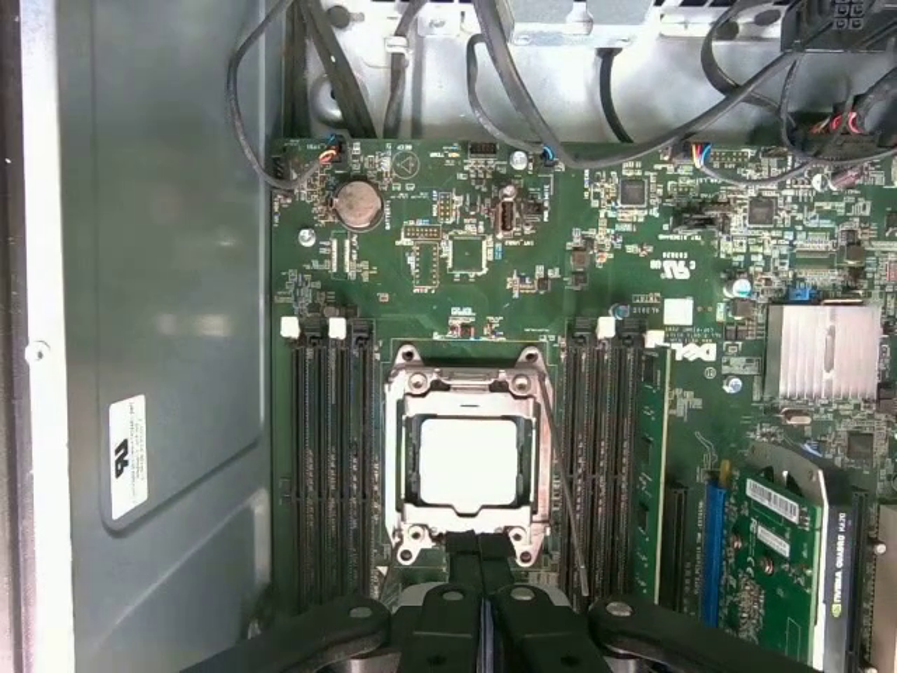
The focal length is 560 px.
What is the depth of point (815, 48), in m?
0.201
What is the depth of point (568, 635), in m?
0.097
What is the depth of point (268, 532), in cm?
26.3
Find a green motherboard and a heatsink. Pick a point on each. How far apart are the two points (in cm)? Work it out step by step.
Green motherboard: pixel (670, 293), depth: about 25.5 cm
Heatsink: pixel (820, 347), depth: about 24.4 cm
Offset across the image: about 6.8 cm
Depth offset = 25.5 - 24.4 = 1.1 cm
Straight-line distance = sqrt(offset across the image^2 + depth offset^2) = sqrt(6.8^2 + 1.1^2) = 6.9 cm
